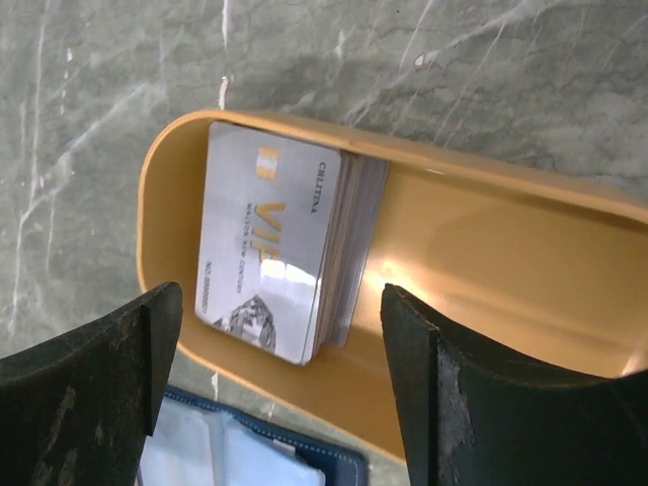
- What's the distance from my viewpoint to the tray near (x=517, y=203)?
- 152 mm
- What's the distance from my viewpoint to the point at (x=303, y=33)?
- 170 mm
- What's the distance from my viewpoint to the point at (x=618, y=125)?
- 139 mm
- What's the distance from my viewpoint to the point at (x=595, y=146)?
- 142 mm
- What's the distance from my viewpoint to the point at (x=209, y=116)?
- 146 mm
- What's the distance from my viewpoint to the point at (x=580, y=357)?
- 157 mm
